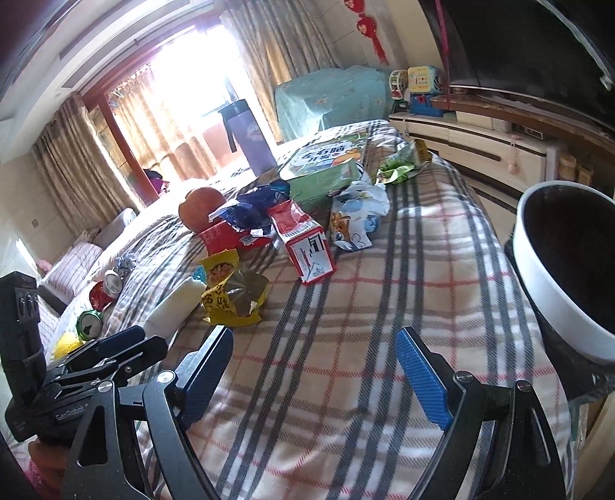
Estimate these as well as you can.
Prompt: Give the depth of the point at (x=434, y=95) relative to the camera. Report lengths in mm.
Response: 1000

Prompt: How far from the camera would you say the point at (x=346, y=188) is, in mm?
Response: 219

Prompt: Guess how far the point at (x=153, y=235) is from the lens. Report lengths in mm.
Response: 523

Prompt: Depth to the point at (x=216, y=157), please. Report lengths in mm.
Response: 3345

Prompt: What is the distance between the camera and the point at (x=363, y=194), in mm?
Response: 216

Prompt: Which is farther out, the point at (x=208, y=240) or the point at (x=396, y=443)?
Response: point at (x=208, y=240)

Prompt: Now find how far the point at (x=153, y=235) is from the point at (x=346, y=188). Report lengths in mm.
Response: 546

